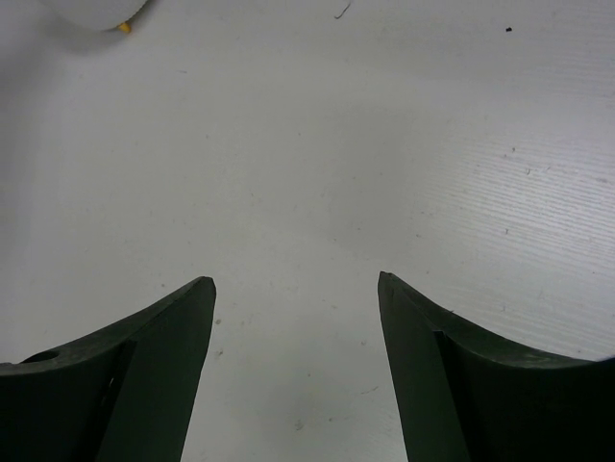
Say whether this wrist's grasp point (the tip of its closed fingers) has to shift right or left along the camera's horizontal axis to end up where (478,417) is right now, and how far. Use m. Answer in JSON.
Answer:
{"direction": "right", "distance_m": 0.033}

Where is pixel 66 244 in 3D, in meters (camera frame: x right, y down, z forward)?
(-0.266, 0.012, 0.412)

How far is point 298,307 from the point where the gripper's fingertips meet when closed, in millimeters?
165

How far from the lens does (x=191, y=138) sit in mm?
371

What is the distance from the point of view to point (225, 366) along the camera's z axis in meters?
0.33

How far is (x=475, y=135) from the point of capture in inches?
10.96

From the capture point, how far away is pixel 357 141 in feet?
1.02

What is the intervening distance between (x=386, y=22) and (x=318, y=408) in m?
0.32

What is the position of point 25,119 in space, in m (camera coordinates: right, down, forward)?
(-0.353, -0.142, 0.467)

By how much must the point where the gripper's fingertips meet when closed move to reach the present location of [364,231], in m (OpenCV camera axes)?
(0.048, -0.021, 0.149)

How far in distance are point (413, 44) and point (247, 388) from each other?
12.29 inches

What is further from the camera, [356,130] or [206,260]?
[206,260]

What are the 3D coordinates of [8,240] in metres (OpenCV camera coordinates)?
(-0.360, 0.008, 0.448)

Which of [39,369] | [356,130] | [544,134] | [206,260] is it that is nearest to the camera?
[39,369]

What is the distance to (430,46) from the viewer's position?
0.30 metres

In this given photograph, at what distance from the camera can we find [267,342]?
0.32 meters

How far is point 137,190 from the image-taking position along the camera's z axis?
38.6 cm

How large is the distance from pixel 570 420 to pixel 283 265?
278 mm

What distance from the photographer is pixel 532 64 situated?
10.66 inches

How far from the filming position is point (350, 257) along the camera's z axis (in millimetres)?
300

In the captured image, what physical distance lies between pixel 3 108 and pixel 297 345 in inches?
19.49

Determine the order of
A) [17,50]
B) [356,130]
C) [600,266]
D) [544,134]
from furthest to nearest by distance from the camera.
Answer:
1. [17,50]
2. [356,130]
3. [544,134]
4. [600,266]

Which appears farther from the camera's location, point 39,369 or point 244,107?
point 244,107

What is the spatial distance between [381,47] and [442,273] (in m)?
0.19

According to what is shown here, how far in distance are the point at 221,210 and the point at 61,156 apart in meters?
0.23

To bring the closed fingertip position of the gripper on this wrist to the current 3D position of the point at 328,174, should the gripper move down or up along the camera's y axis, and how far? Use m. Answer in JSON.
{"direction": "up", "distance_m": 0.068}

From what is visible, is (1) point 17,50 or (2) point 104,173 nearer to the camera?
(2) point 104,173
